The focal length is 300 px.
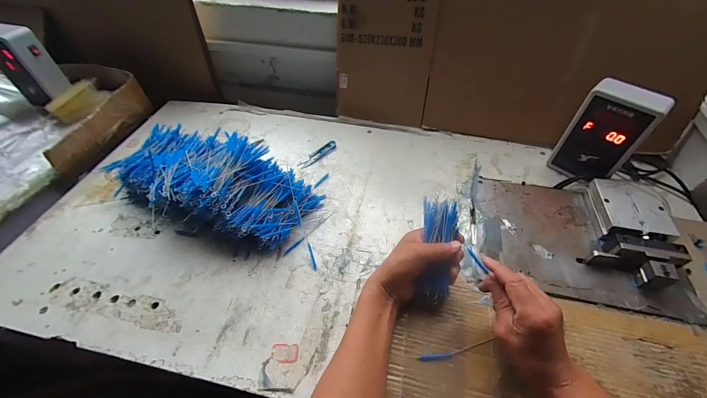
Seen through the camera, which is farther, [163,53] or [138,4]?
[163,53]

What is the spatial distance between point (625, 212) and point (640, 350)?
21.7 cm

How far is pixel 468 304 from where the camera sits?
454 mm

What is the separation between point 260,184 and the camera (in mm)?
531

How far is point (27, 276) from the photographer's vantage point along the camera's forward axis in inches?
19.49

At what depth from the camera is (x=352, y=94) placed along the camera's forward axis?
0.768 metres

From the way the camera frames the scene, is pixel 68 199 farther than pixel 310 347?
Yes

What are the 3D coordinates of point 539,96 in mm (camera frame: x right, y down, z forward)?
(420, -230, 679)

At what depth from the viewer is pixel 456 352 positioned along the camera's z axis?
0.411 m

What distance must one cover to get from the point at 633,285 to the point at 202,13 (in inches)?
41.43

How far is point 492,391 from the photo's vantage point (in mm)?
381

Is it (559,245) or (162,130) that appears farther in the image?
(162,130)

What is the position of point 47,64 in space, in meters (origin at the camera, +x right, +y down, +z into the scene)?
(-0.716, -0.314, 0.706)

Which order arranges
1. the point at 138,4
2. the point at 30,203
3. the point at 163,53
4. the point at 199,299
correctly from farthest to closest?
the point at 163,53, the point at 138,4, the point at 30,203, the point at 199,299

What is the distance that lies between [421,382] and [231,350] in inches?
10.23

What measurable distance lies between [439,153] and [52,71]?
3.069ft

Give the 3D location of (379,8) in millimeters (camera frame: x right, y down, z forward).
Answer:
(57, -418, 659)

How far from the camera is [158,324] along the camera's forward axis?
0.441 meters

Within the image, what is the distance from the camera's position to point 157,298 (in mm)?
464

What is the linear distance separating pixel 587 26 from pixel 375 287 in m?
0.649

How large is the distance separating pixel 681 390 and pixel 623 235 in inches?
8.24

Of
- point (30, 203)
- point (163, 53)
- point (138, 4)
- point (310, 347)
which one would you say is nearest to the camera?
point (310, 347)

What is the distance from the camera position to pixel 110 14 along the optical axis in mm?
1014
